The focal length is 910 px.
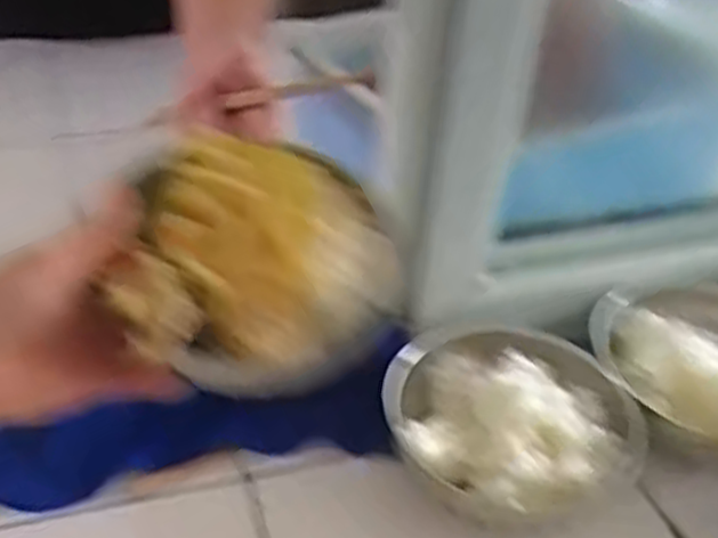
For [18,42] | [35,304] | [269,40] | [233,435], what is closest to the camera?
[35,304]

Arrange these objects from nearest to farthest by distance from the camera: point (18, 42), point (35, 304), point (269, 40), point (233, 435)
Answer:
point (35, 304)
point (233, 435)
point (269, 40)
point (18, 42)

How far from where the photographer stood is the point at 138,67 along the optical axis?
100.0 cm

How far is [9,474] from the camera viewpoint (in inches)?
22.33

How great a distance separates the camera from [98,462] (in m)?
0.59

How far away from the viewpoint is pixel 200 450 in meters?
0.61

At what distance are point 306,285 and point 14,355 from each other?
0.442 feet

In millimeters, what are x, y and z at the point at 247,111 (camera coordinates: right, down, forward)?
(-83, -118, 679)

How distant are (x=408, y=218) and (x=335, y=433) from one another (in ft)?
0.54

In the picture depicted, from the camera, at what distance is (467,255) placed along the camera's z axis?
613 millimetres

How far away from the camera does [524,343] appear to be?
0.61 metres

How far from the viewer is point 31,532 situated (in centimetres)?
54.7

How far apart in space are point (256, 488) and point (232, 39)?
15.44 inches

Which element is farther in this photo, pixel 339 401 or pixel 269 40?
pixel 269 40

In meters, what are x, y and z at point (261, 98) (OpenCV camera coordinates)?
(-0.071, -0.126, 0.670)

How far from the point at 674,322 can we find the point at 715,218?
111 millimetres

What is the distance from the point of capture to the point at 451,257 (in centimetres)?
61.1

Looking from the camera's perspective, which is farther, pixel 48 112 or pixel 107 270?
pixel 48 112

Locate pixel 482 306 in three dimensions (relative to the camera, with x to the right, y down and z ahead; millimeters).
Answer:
(87, 26, 645)

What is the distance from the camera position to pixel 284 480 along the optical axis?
58.9cm

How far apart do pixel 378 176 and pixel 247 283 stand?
0.18 meters

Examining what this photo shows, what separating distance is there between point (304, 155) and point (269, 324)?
0.366ft

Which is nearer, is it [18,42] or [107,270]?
[107,270]
